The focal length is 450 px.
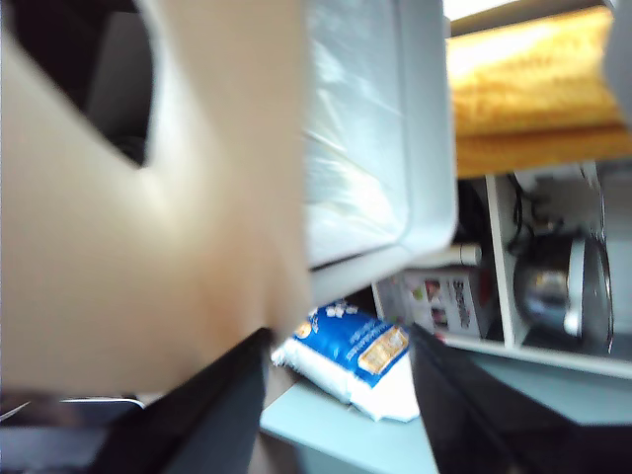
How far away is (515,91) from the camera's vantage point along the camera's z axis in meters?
0.47

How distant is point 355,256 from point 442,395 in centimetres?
14.1

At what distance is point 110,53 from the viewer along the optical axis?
311mm

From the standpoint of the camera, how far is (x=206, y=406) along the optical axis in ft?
0.29

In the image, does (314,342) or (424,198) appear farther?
(314,342)

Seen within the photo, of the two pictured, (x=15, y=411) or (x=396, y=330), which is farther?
(x=396, y=330)

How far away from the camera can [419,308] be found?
111.5 cm

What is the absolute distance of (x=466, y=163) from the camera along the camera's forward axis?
22.41 inches

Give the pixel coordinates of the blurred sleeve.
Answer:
[149,248]

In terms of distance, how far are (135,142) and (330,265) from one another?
234 millimetres

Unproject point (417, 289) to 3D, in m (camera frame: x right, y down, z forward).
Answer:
(0.223, 0.109, 1.103)

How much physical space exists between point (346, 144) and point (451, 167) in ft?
0.23

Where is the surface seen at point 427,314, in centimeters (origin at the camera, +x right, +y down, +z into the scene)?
(24.7, 17.0, 110.5)

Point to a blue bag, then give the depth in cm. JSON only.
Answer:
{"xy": [346, 360], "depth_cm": 100.6}

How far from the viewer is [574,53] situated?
1.418 feet

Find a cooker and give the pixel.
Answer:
[558, 290]

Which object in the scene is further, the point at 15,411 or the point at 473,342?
the point at 473,342

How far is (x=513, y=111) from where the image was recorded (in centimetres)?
48.5

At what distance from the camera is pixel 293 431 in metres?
0.99

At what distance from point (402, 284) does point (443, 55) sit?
2.877ft
